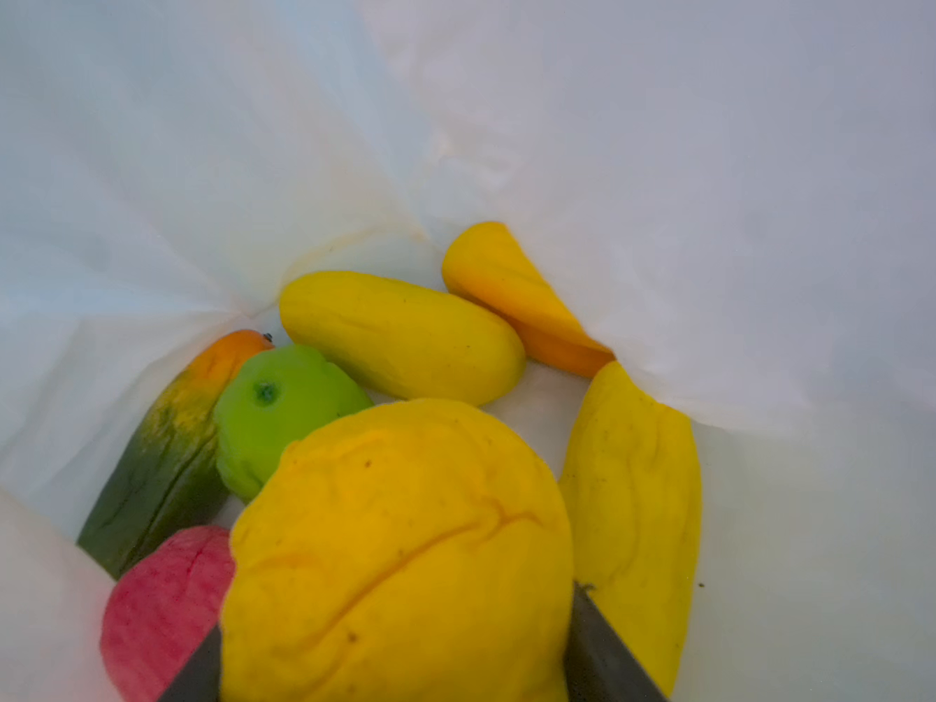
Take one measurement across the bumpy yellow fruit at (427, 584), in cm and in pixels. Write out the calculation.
Physical size ≈ 5.6 cm
Endpoints: (232, 584), (572, 584)
Size in the image = 572 - 232 = 340 px
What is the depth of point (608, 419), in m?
0.180
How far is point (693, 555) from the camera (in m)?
0.162
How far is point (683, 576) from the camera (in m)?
0.157
